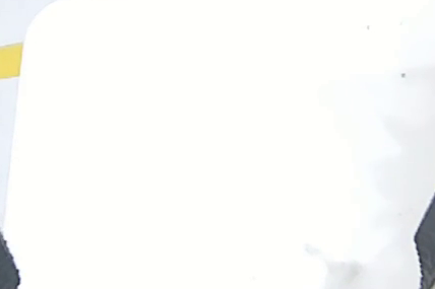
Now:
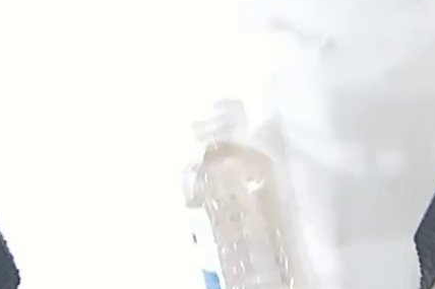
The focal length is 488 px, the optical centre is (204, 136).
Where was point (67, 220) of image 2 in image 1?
out of view
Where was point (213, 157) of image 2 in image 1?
out of view
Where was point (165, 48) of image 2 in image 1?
[206, 262]
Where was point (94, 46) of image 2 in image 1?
[146, 253]
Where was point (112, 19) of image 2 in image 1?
[164, 232]
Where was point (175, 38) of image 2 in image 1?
[215, 254]
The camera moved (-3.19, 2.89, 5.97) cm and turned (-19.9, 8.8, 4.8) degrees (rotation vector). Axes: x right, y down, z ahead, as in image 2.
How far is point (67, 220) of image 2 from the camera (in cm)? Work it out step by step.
Same point in image 1: out of view, so can't triangulate
Depth ≈ 39.3 cm
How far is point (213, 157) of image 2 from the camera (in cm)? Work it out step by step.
Same point in image 1: out of view, so can't triangulate
Depth ≈ 36.6 cm
